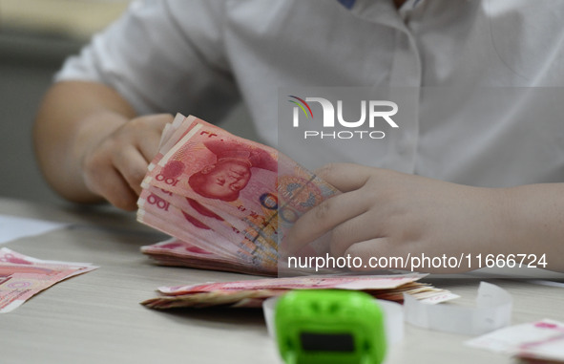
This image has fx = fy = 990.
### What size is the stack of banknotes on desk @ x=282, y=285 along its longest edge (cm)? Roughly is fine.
15

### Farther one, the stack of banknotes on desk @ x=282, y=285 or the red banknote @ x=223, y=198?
red banknote

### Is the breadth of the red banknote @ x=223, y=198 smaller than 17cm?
Yes

